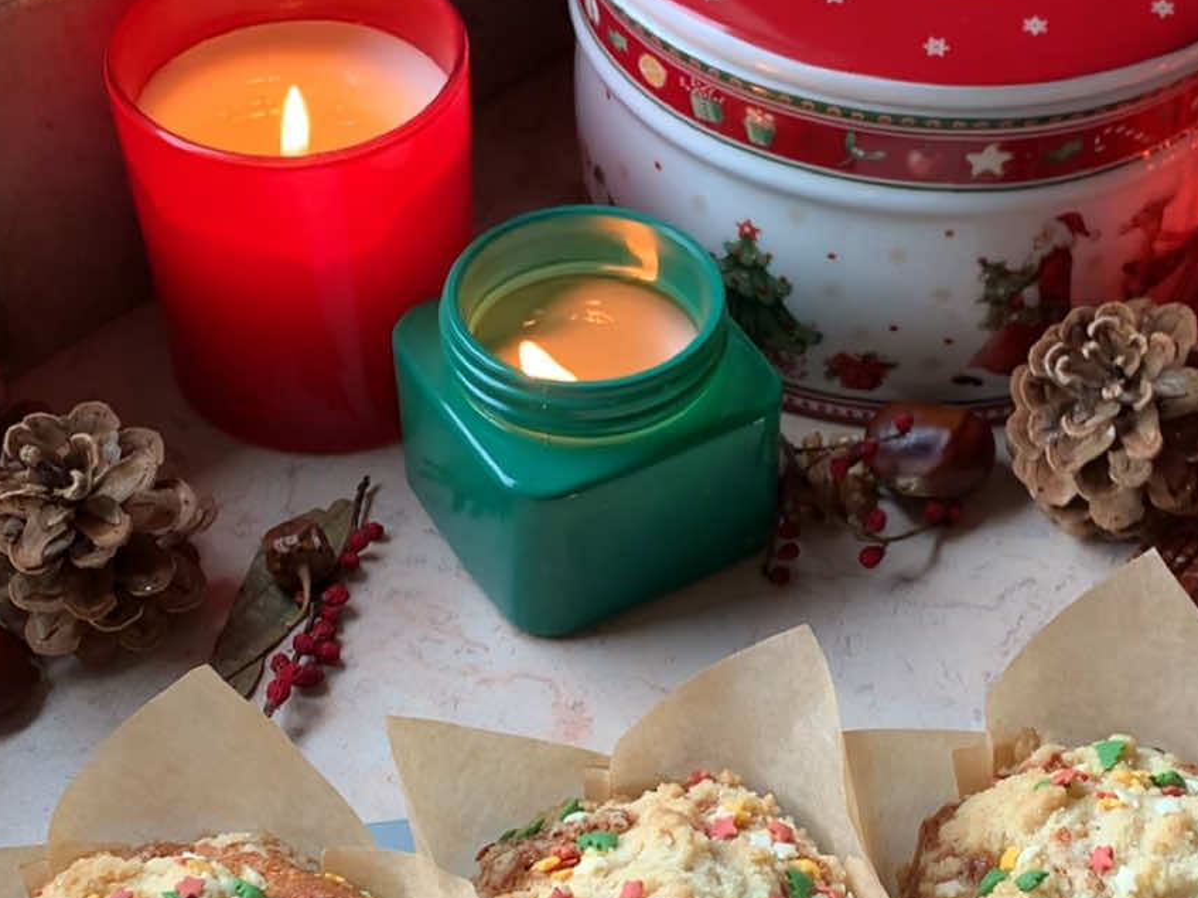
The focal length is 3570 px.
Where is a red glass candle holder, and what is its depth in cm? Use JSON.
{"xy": [293, 221], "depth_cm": 75.5}
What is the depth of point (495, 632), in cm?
76.3
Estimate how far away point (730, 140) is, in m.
0.764
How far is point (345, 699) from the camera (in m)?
0.749
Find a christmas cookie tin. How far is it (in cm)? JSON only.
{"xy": [927, 6], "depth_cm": 74.6}
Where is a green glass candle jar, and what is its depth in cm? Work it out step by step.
Pixel: (587, 415)
Edges: (539, 214), (631, 603)
Size in the image = sqrt((631 - 539)^2 + (603 - 214)^2) = 400 px
Actual size ≈ 8.4 cm
Depth = focal length * actual size / size in the image = 3570 * 8.4 / 400 = 75.0 cm
